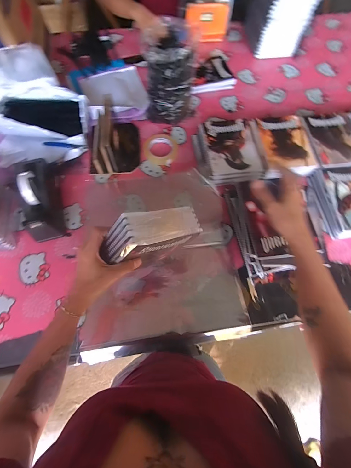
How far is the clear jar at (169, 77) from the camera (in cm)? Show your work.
Endpoints: (169, 16), (169, 124)
Actual size ≈ 31.8 cm
Size in the image = 124 - 16 = 108 px
Focal length ≈ 230 px
Distance = focal length · actual size / size in the image = 230 · 31.8 / 108 = 67.7 cm
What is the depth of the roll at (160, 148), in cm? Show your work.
Endpoints: (142, 150), (177, 150)
Actual size ≈ 11.1 cm
Size in the image = 177 - 142 = 35 px
Distance = focal length · actual size / size in the image = 230 · 11.1 / 35 = 72.9 cm
